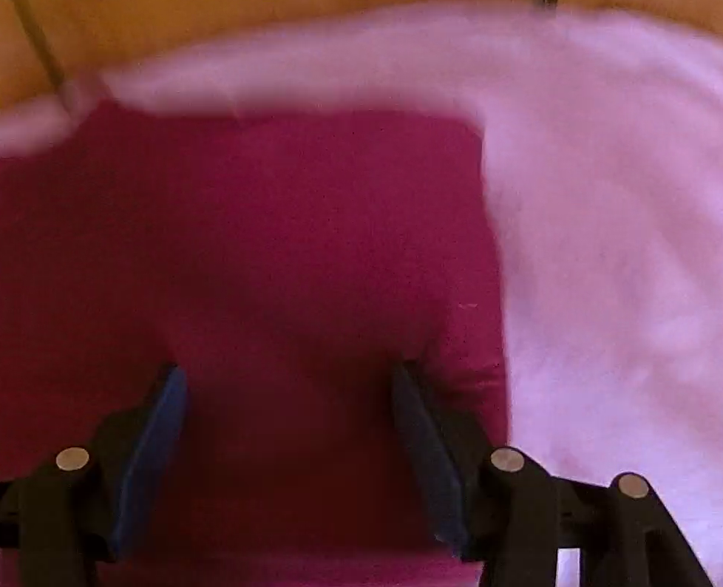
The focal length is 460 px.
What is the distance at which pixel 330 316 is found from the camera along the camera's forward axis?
14.4 cm

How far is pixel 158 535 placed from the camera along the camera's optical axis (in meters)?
0.11

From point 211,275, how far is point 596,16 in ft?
1.18

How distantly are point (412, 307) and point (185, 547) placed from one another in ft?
0.33

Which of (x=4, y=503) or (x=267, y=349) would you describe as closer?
(x=4, y=503)

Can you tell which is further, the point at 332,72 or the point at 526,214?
the point at 332,72

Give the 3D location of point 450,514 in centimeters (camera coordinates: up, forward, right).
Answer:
(-4.2, 8.0, 1.8)

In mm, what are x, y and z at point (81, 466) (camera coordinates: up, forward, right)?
(-34, 70, -50)

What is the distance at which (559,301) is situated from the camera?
0.579 ft

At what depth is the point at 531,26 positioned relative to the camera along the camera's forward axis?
0.28 m

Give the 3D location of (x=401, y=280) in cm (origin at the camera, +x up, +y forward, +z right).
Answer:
(0.4, 15.1, 1.3)

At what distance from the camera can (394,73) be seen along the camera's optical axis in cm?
25.6

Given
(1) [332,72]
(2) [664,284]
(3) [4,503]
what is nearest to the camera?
(3) [4,503]

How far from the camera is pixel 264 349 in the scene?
0.14m

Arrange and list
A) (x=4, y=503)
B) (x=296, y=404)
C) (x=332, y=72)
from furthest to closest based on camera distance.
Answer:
1. (x=332, y=72)
2. (x=296, y=404)
3. (x=4, y=503)

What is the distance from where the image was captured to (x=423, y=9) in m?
0.29

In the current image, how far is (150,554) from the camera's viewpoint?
105 millimetres

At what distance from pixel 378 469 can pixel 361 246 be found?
73 millimetres

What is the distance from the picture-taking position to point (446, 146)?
184 millimetres

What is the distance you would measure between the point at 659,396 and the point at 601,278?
58 millimetres

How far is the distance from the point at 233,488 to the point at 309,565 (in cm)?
3.1

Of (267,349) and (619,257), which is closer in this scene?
(267,349)

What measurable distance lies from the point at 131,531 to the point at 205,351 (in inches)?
2.90
